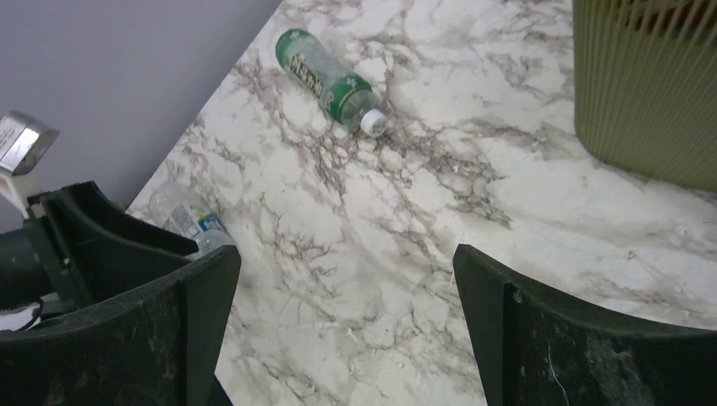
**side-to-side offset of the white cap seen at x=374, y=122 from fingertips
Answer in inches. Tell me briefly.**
Just about 1.0 inches right.

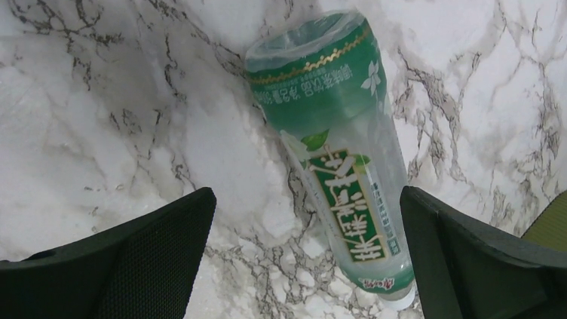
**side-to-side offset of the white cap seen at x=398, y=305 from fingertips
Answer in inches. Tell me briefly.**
Just about 2.6 inches right.

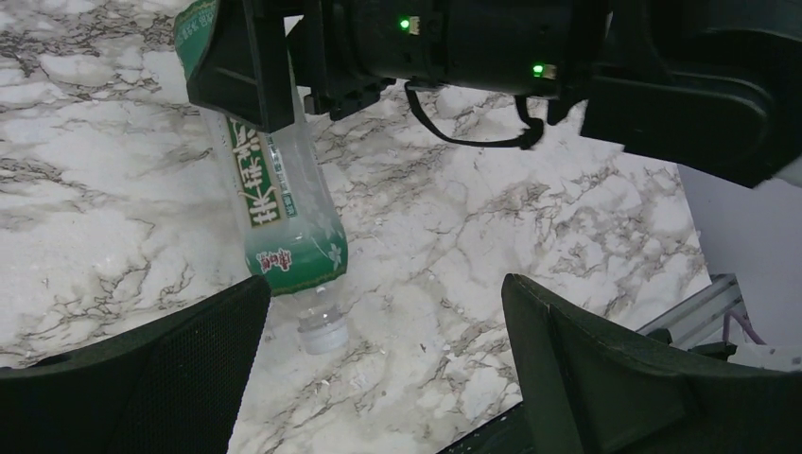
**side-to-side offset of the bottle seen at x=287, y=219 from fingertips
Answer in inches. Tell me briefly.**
Just about 2.3 inches left.

